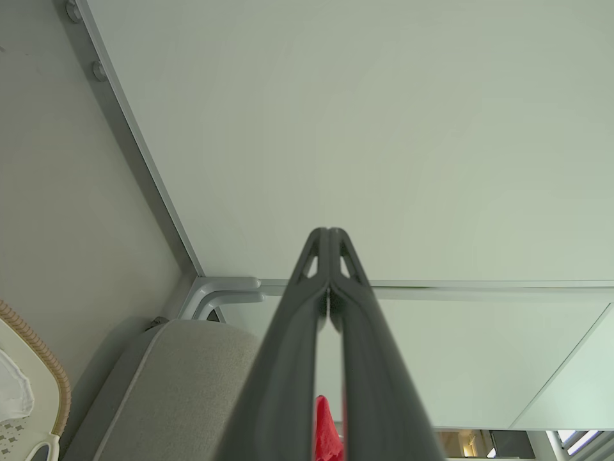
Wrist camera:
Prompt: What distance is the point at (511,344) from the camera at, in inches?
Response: It's roughly 35.3 inches from the lens.

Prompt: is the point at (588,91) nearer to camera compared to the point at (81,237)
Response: Yep.

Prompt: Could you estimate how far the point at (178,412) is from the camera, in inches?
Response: Maybe 21.7 inches.

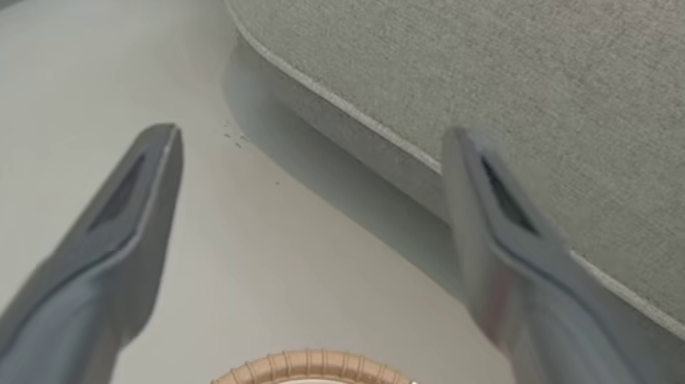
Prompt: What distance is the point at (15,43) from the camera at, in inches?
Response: It's roughly 23.4 inches from the lens.

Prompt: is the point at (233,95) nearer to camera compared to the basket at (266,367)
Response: Nope.

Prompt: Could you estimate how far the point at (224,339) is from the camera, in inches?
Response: Maybe 17.9 inches.

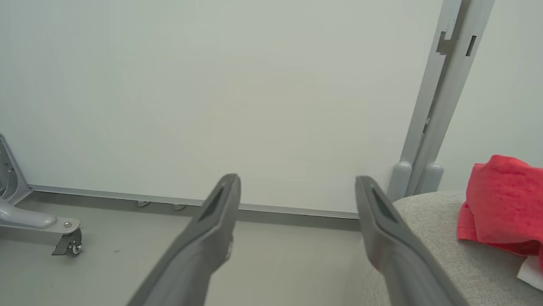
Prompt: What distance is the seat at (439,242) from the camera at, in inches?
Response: It's roughly 11.2 inches from the lens.

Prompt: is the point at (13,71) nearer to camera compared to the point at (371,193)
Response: Nope.

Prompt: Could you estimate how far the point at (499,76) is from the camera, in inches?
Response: Maybe 20.9 inches.

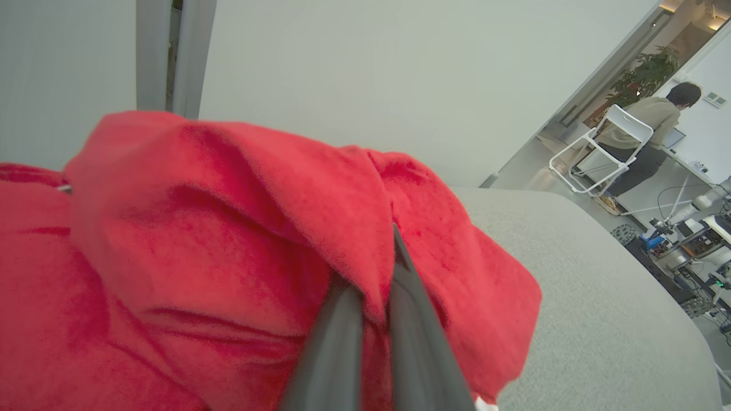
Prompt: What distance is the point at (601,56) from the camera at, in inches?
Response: It's roughly 28.1 inches from the lens.

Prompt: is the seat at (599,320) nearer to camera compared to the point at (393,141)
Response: Yep.

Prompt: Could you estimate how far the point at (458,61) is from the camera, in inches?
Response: Maybe 21.9 inches.

